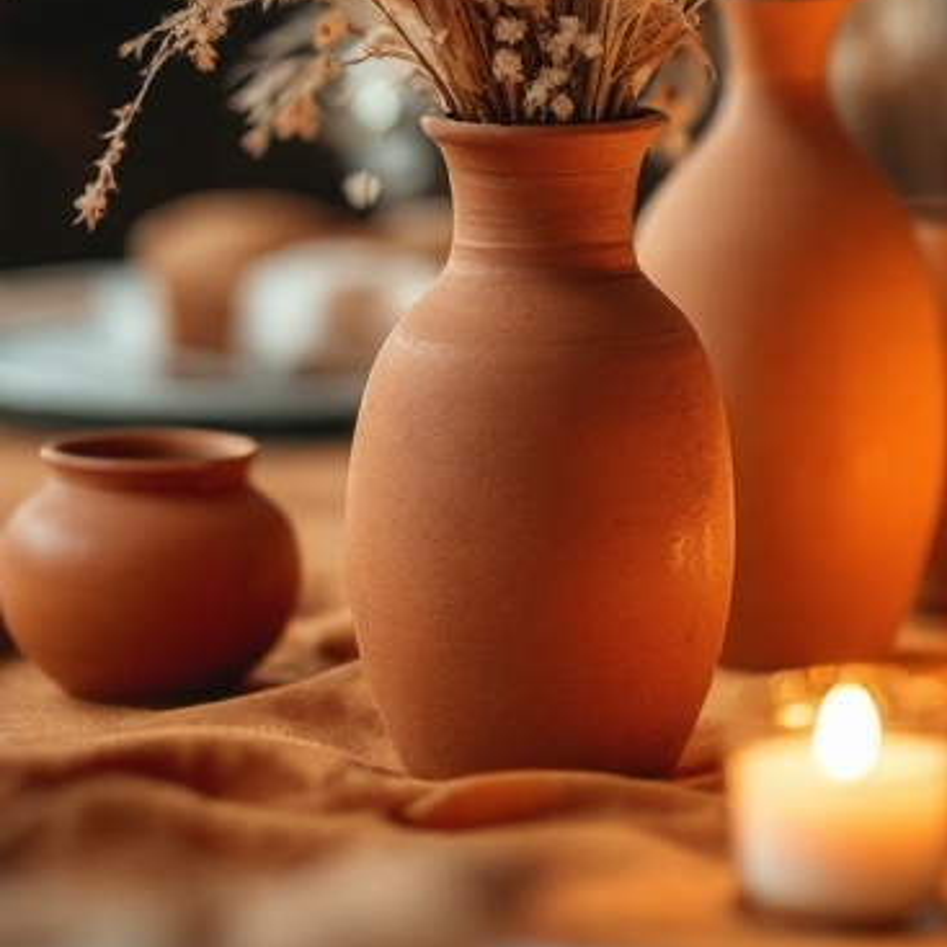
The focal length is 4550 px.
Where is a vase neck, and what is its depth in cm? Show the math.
Location: (545, 187)
Edge pixels: (450, 176), (636, 194)
Size in the image = √((636 - 450)² + (194 - 176)²) = 187 px
Physical size ≈ 5.3 cm
Depth = focal length · physical size / size in the image = 4550 · 5.3 / 187 = 129.0 cm
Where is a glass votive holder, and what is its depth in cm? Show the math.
Location: (847, 796)
Edge pixels: (821, 922), (870, 669)
Size in the image = √((870 - 821)² + (922 - 669)²) = 258 px
Physical size ≈ 6.4 cm
Depth = focal length · physical size / size in the image = 4550 · 6.4 / 258 = 112.9 cm
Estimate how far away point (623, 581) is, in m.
1.266
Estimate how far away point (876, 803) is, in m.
1.121
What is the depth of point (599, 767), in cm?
127.6
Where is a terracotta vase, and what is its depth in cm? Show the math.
Location: (808, 344)
Edge pixels: (765, 1), (845, 656)
Size in the image = √((845 - 765)² + (656 - 1)²) = 660 px
Physical size ≈ 20.7 cm
Depth = focal length · physical size / size in the image = 4550 · 20.7 / 660 = 142.7 cm
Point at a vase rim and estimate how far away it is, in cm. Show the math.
Location: (540, 127)
Edge pixels: (424, 130), (664, 125)
Size in the image = √((664 - 424)² + (130 - 125)²) = 240 px
Physical size ≈ 6.8 cm
Depth = focal length · physical size / size in the image = 4550 · 6.8 / 240 = 128.9 cm
